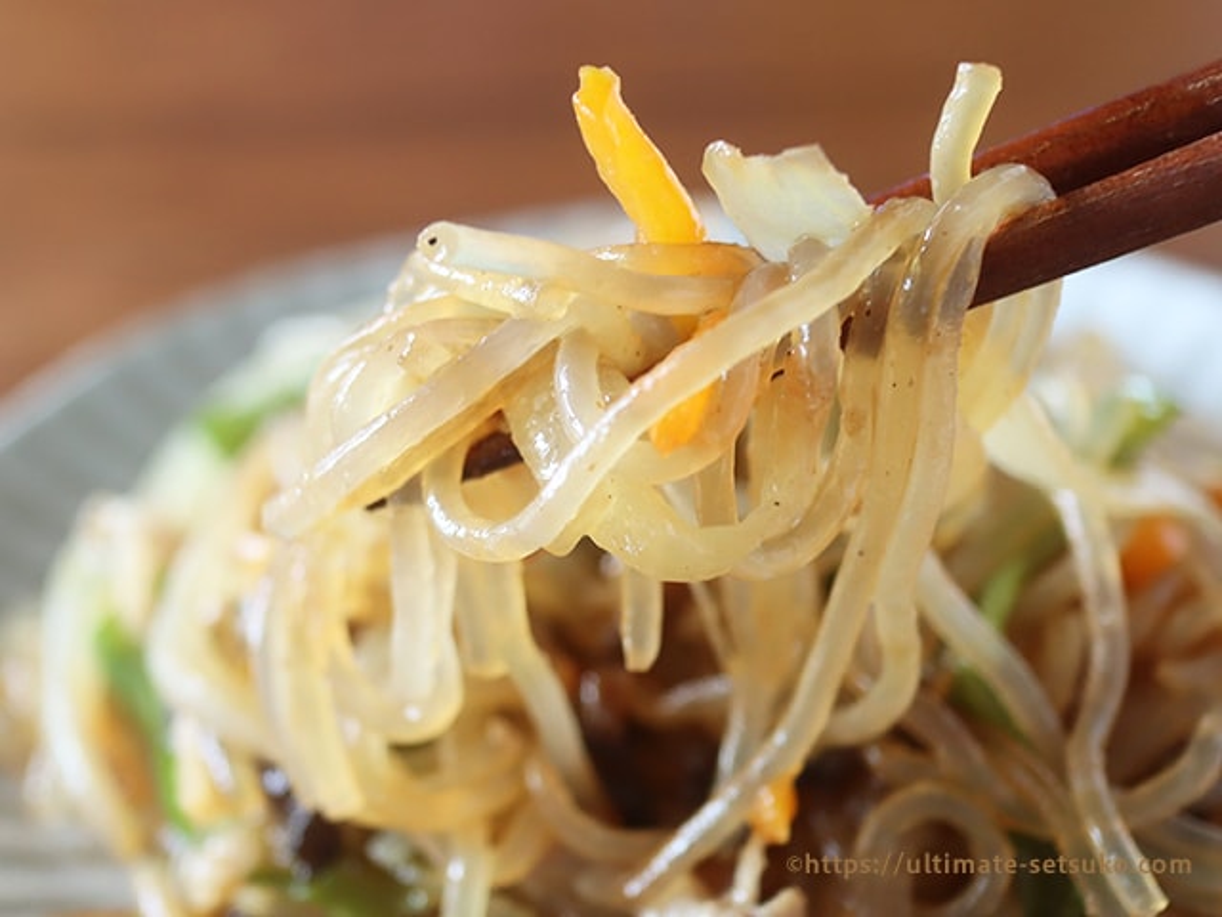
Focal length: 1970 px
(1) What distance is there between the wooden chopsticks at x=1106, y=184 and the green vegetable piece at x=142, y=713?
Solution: 153mm.
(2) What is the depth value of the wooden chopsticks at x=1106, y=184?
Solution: 164mm.
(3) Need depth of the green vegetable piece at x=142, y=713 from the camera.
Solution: 261mm.
